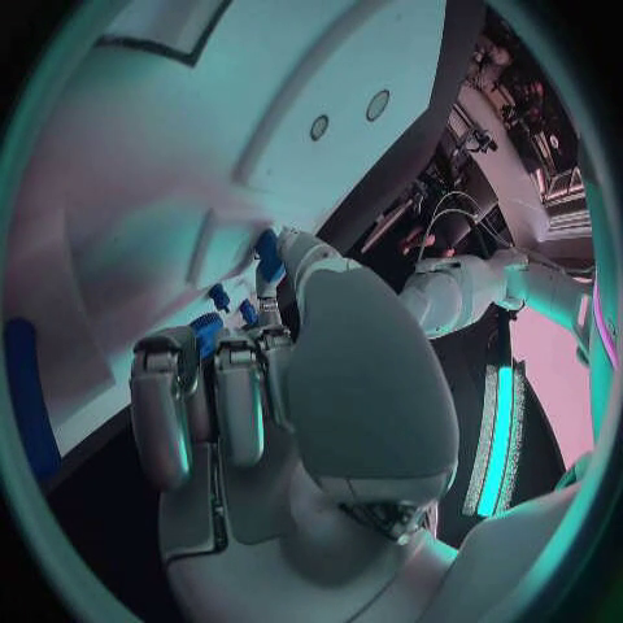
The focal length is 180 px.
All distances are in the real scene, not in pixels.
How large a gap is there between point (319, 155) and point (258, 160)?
0.05 metres

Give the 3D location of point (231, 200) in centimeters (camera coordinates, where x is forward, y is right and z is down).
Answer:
(7.9, -4.0, -4.7)

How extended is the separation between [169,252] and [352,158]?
14.5cm

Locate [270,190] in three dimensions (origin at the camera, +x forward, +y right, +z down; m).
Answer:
(0.090, -0.021, -0.056)

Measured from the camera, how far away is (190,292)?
0.367 feet

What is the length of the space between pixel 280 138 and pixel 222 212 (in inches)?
1.61

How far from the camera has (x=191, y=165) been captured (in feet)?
0.16

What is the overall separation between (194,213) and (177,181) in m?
0.02

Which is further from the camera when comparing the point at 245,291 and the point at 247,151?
the point at 245,291

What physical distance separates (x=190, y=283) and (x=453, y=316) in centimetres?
31.4

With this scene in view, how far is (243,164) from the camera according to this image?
6.7 centimetres

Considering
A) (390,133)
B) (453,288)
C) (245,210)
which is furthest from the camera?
(453,288)

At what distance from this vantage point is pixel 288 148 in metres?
0.07

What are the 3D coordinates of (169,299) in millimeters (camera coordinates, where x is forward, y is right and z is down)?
(96, -93, -7)

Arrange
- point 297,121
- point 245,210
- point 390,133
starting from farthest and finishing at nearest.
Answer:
point 390,133 → point 245,210 → point 297,121

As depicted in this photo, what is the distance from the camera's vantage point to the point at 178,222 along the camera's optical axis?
0.210ft

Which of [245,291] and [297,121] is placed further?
[245,291]

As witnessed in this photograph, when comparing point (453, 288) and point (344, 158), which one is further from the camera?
point (453, 288)

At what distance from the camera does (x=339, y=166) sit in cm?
12.0

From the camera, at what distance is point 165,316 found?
0.10 m

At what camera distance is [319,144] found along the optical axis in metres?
0.08

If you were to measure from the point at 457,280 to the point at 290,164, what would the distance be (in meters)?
0.28

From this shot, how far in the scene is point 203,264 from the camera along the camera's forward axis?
0.299ft
